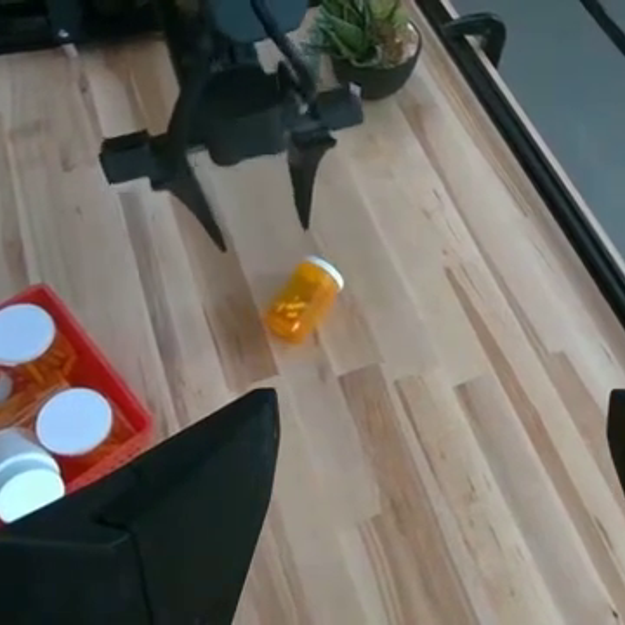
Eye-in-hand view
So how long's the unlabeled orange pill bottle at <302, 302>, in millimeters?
73
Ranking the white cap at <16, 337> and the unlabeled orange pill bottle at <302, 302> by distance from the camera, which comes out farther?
unlabeled orange pill bottle
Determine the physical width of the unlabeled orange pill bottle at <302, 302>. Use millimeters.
41
